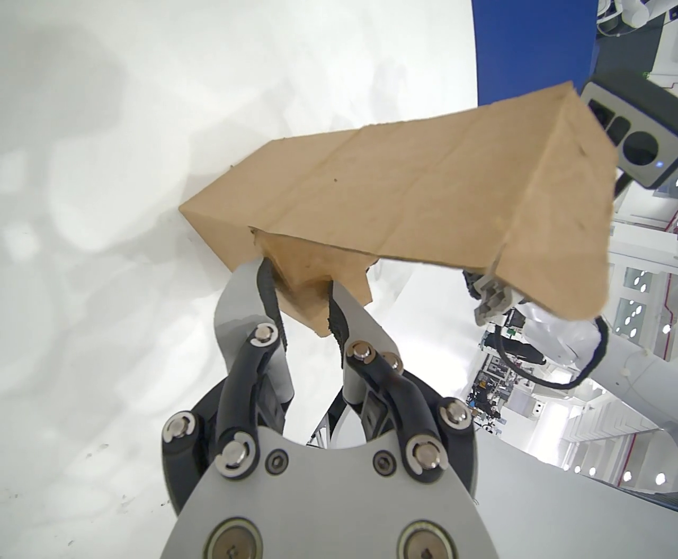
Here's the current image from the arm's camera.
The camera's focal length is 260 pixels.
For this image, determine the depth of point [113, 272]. Looks like 13.0 cm.
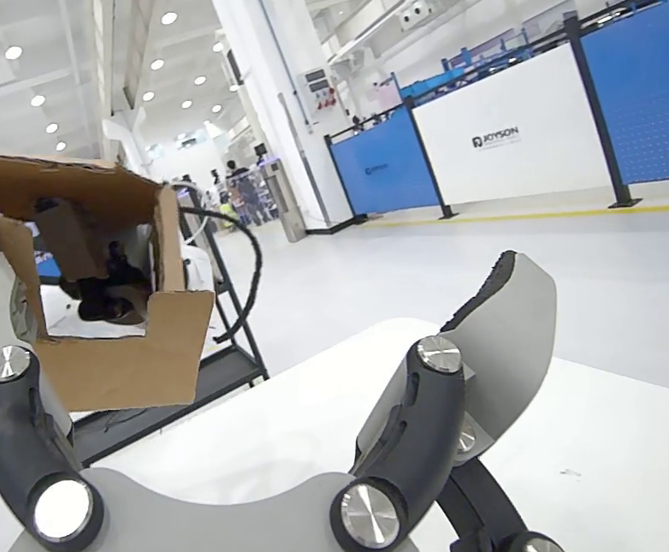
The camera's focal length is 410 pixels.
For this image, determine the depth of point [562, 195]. Looks like 316.5 cm.
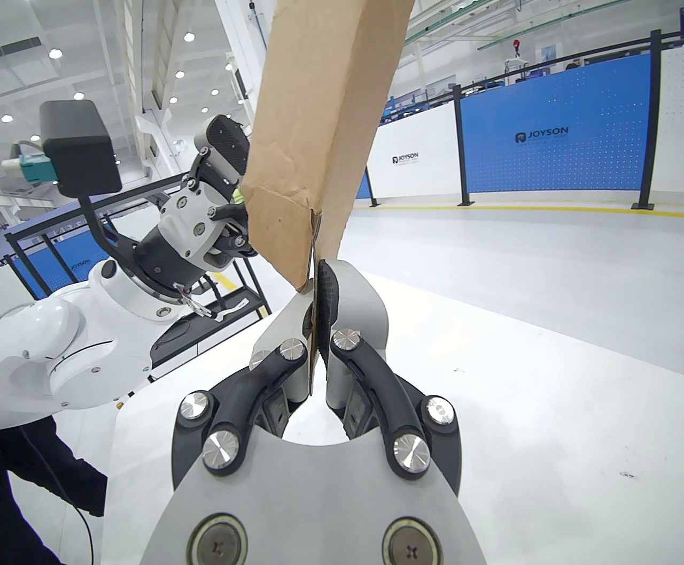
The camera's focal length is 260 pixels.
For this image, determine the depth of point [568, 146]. Looks like 189.2 cm.
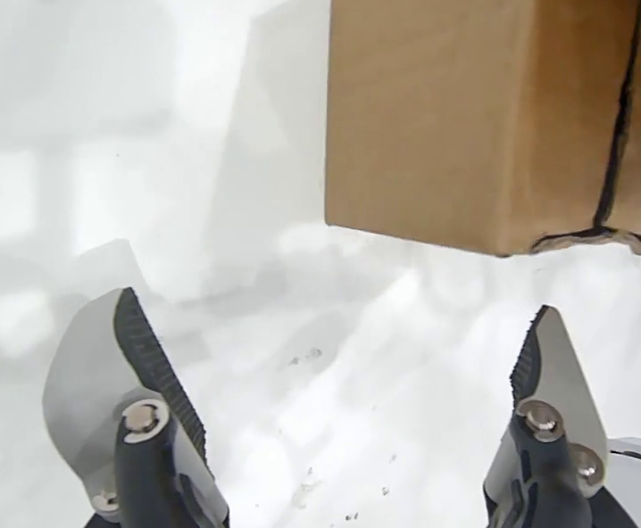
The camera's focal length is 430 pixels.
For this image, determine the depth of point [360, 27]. Looks like 13.3 cm.
